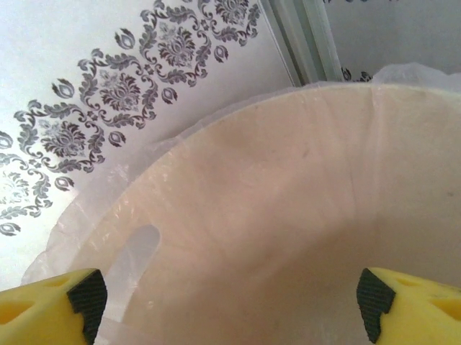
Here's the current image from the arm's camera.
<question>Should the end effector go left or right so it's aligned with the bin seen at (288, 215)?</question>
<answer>Going by the photo, right.</answer>
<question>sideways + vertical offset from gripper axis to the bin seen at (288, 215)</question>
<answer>Move the gripper 0.053 metres right and 0.074 metres down.</answer>
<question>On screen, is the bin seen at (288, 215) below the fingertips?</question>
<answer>No.</answer>
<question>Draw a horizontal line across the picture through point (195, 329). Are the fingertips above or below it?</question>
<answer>In the picture, the fingertips are above point (195, 329).</answer>
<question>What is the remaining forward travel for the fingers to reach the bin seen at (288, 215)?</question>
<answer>The bin seen at (288, 215) is 0.148 metres ahead.</answer>
